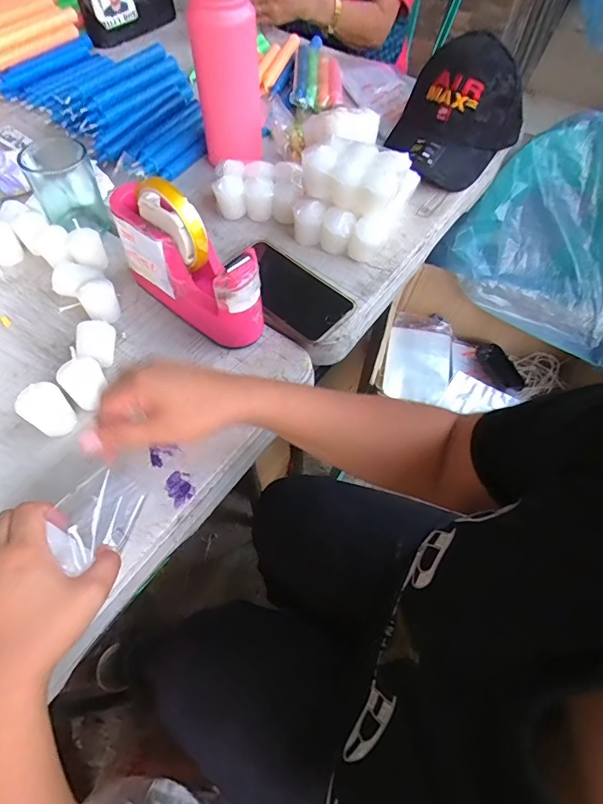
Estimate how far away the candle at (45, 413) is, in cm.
41.4
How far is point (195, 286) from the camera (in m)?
0.427
